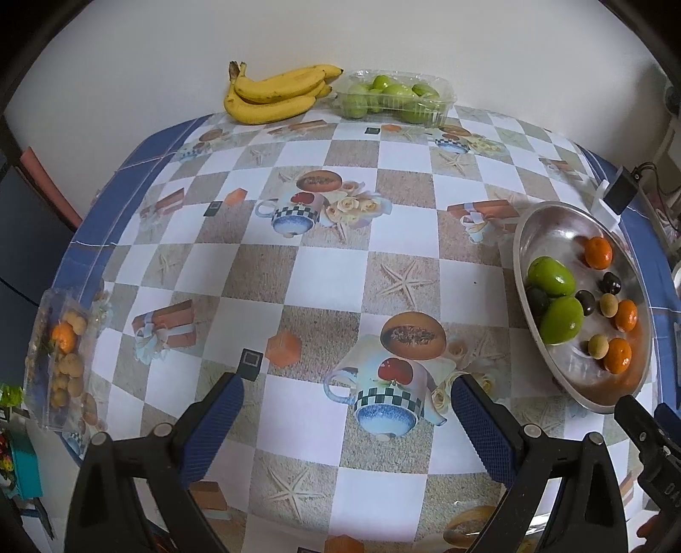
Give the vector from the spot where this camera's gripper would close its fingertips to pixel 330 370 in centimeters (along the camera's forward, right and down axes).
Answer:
(6.1, -1.1, 1.9)

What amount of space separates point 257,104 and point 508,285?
462mm

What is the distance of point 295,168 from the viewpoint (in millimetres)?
291

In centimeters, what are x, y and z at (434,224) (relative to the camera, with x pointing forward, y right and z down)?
(24.1, 8.8, -7.4)

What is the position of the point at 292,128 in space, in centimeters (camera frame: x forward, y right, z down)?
(33.9, -8.2, -26.7)

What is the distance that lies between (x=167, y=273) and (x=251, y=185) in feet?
0.477

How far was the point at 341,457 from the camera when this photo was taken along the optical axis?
0.542 ft

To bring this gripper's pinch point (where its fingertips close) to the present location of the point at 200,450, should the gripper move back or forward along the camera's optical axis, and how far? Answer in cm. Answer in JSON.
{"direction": "back", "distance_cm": 6.6}

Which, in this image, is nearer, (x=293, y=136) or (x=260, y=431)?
(x=260, y=431)

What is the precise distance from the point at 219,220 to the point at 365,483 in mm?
297

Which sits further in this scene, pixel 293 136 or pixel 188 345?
pixel 293 136

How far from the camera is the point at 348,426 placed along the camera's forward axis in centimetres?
17.4

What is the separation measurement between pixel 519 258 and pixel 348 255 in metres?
0.152

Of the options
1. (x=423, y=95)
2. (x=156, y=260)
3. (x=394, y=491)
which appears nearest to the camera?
(x=394, y=491)

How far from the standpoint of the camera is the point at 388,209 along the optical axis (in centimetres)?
25.2

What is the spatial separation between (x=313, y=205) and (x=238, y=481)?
26.9 centimetres

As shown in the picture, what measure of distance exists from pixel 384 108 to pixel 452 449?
0.431 meters

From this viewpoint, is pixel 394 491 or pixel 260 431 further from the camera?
pixel 260 431

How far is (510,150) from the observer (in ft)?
0.968

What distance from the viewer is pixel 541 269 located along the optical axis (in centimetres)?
18.4

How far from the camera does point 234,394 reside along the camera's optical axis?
0.097 m

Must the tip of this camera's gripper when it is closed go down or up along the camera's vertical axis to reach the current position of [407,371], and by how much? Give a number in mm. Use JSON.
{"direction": "down", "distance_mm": 20}

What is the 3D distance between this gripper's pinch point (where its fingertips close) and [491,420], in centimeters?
7.7

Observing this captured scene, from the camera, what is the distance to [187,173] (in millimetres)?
321

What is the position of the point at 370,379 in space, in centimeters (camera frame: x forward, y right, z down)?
(18.7, 1.9, 5.9)

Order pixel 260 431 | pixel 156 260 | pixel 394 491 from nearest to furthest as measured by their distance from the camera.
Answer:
1. pixel 394 491
2. pixel 260 431
3. pixel 156 260

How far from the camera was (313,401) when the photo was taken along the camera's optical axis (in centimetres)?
18.3
